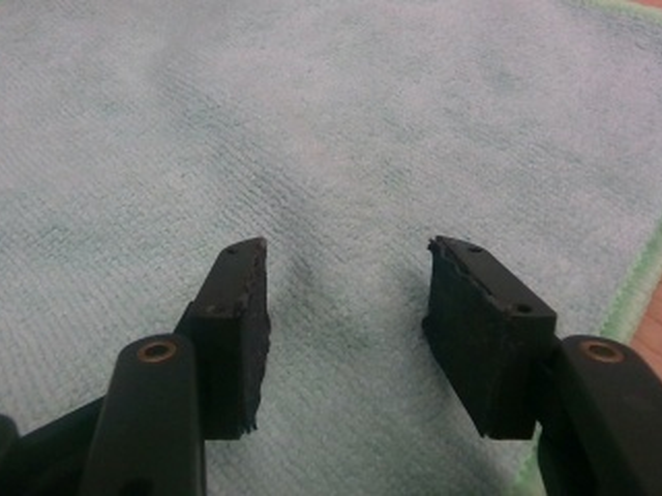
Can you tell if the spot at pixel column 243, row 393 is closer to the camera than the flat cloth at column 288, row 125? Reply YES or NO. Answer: YES
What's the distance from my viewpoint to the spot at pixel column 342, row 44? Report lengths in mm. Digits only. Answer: 172
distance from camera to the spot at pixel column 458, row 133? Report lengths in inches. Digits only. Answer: 6
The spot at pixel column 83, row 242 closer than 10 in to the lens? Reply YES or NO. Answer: YES
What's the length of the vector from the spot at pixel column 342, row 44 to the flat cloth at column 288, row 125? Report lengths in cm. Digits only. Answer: 5
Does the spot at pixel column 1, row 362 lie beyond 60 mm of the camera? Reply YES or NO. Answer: YES
